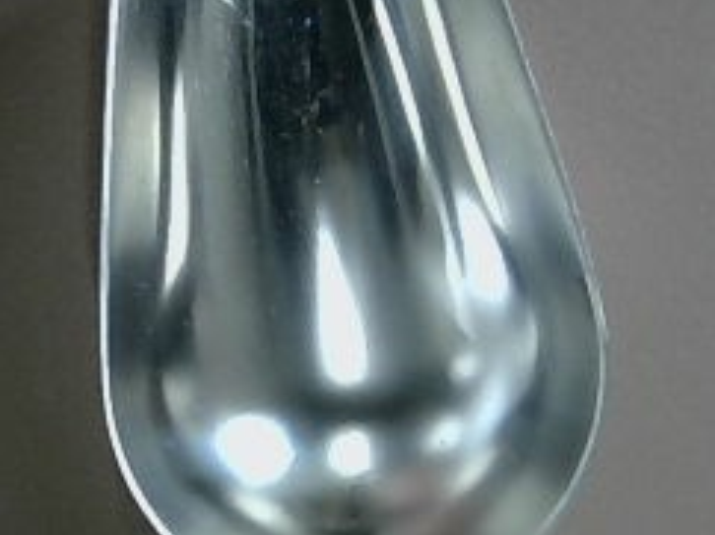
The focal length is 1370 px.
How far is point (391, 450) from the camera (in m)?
0.288
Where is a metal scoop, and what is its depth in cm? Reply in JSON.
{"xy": [353, 332], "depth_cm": 27.9}
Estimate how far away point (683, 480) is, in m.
0.316
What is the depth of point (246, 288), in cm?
27.3
